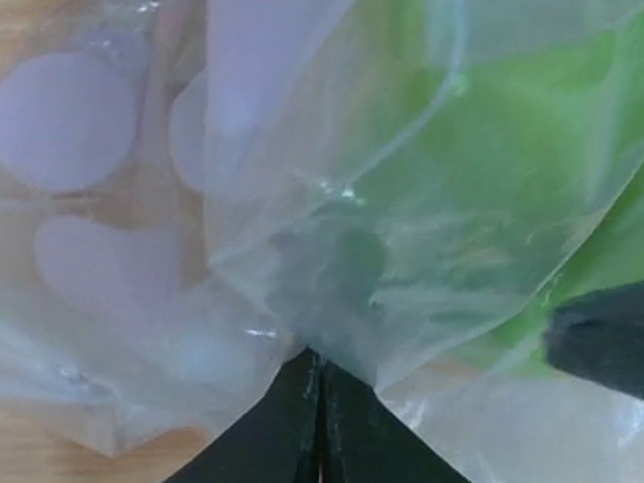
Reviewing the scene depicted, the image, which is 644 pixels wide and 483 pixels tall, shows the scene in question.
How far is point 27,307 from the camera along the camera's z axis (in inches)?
5.93

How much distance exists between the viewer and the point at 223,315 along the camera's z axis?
0.160m

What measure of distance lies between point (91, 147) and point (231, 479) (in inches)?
3.55

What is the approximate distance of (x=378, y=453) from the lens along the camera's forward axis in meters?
0.093

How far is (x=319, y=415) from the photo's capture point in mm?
110

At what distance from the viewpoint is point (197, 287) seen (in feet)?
0.524

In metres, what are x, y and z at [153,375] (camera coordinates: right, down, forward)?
(-0.034, 0.027, 0.156)

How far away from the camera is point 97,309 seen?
155mm

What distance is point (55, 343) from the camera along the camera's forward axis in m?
0.151

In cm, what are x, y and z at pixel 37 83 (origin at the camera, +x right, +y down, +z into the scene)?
(-5.4, -3.0, 14.9)

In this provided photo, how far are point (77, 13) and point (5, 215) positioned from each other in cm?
4.1

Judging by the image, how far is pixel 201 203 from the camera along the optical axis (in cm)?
16.0

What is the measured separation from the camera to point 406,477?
8.6cm

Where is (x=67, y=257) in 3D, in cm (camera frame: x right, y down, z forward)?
(-5.0, 0.3, 15.4)

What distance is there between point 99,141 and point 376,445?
0.294 feet
